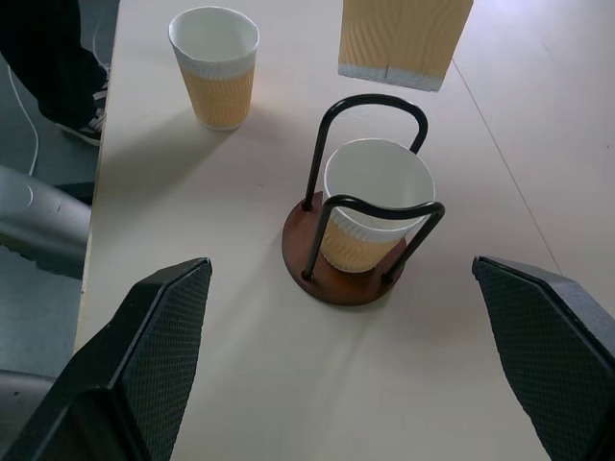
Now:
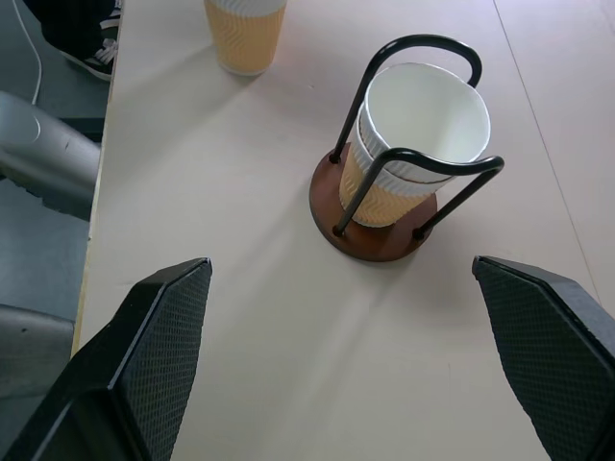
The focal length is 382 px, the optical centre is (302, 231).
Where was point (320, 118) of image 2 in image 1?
[293, 170]
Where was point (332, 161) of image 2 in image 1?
[304, 209]
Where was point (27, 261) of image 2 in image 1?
[22, 328]
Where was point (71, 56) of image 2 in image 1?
[66, 127]
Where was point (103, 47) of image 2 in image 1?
[96, 116]
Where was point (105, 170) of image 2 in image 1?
[91, 233]
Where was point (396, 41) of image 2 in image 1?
[345, 100]
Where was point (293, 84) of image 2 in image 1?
[266, 141]
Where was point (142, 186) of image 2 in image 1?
[126, 246]
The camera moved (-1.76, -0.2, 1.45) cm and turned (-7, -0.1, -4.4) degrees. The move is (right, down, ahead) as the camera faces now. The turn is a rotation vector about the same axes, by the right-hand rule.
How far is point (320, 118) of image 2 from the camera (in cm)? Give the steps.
Match in image 1: (293, 170)
Lens distortion: small
Without the rotation = (293, 170) rotated by (7, 0.1, 4.4) degrees = (300, 120)
Shift in x = 300 − 320 = -20 px
Pixels from centre = 300 − 302 = -2 px
Depth = (focal length × move right − pixels from centre × move ahead) / shift = (382 × (-1.76) − (-2) × 1.45) / (-20) = (-672.32 − (-2.9)) / (-20) = -669.42 / (-20) = 33.5 cm
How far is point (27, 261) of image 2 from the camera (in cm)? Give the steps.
Match in image 1: (22, 328)
Lens distortion: small
Without the rotation = (22, 328) rotated by (7, 0.1, 4.4) degrees = (24, 258)
Shift in x = 24 − 27 = -3 px, too small to triangulate
Depth ≈ 87.1 cm
